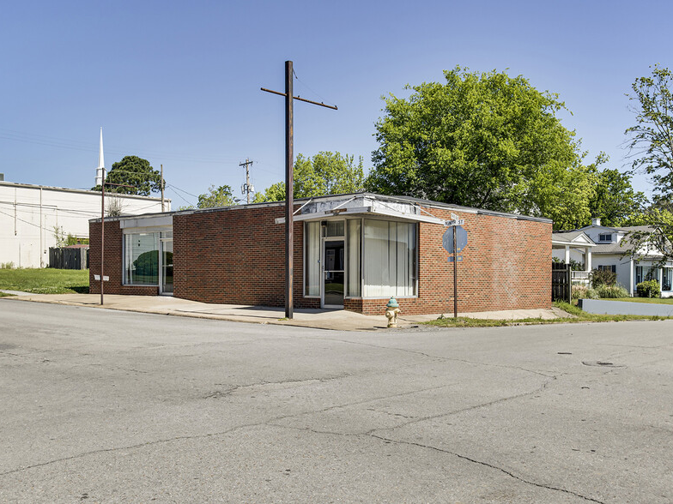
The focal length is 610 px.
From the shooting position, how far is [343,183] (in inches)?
2474

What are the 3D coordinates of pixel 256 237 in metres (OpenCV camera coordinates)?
(-2.89, -0.51, 21.84)

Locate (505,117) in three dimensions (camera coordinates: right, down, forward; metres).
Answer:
(10.17, -8.10, 36.87)

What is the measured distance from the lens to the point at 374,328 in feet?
52.6

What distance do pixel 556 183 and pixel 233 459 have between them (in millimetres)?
37982

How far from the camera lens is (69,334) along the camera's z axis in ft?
42.3

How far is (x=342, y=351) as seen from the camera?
11.1 metres

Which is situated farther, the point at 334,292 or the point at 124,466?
the point at 334,292

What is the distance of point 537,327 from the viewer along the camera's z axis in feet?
60.6

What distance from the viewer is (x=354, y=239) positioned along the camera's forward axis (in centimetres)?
2004

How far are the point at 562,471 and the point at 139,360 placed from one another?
7055 mm

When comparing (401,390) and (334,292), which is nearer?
(401,390)

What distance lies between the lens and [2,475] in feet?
14.7

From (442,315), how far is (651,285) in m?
29.1

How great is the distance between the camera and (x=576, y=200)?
40.4 m

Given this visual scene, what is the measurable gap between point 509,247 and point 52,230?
46.3 metres

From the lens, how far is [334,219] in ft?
66.4

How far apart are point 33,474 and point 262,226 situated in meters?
17.5

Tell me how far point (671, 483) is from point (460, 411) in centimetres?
234

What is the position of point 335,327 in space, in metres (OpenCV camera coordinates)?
(-0.03, 1.99, 16.11)

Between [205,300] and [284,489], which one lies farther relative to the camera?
[205,300]

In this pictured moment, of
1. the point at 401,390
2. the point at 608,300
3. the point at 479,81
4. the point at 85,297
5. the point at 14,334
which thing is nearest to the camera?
the point at 401,390

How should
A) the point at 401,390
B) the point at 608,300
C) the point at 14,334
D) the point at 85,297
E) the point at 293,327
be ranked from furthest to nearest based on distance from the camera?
the point at 608,300 → the point at 85,297 → the point at 293,327 → the point at 14,334 → the point at 401,390
